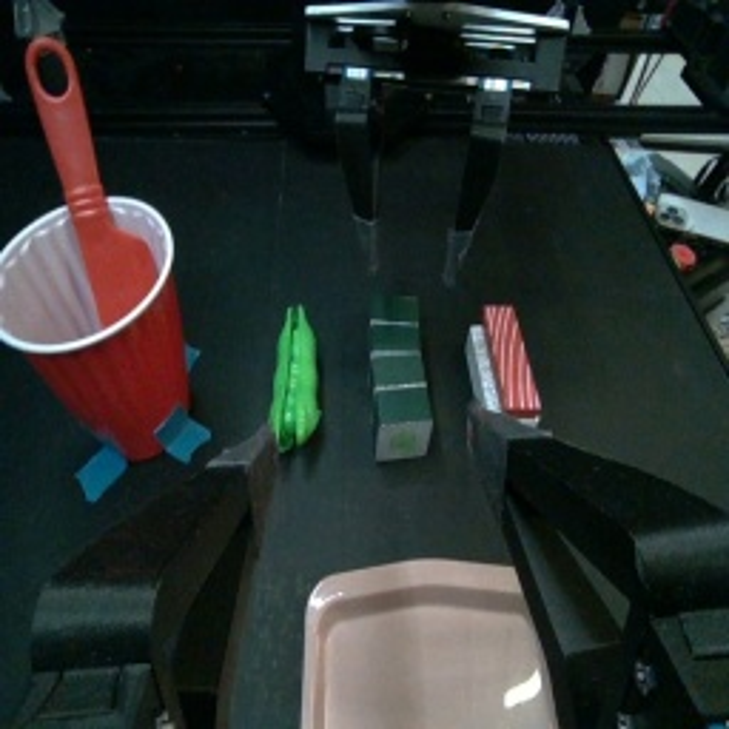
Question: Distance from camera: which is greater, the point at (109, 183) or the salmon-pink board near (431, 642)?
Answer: The point at (109, 183)

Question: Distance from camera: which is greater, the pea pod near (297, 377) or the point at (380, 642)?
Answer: The pea pod near (297, 377)

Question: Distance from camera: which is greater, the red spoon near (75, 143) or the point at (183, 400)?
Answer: The point at (183, 400)

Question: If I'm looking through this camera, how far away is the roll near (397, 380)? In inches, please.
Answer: 13 inches

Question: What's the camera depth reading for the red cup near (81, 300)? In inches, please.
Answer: 12 inches

